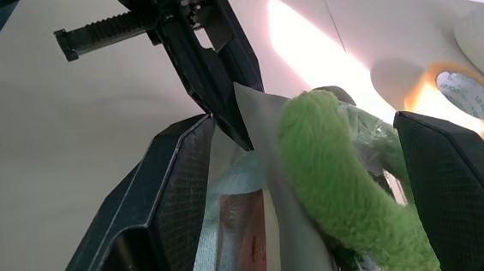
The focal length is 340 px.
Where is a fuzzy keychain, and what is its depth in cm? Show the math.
Position in the image: (343, 185)
Edges: (319, 88), (378, 269)
Apparent size = sqrt((378 - 319)^2 + (269 - 88)^2) = 190 px
Physical size ≈ 5.7 cm
Depth = focal length * physical size / apparent size = 340 * 5.7 / 190 = 10.2 cm
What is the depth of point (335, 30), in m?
0.458
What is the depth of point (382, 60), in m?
0.437
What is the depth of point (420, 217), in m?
0.092
